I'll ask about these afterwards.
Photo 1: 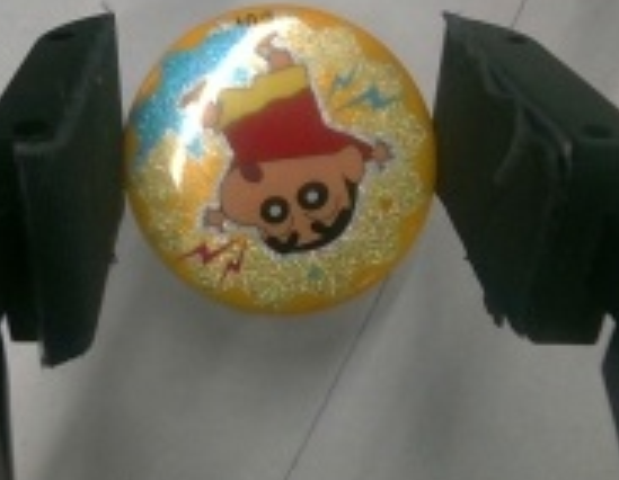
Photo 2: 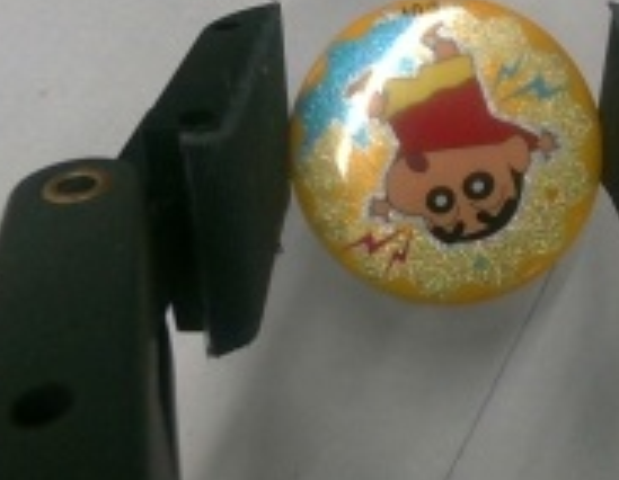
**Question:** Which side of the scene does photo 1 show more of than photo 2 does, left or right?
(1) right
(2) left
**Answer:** (1) right

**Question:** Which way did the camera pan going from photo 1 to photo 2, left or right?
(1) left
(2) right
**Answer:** (1) left

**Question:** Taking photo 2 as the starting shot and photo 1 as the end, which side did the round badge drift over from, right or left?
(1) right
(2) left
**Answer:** (1) right

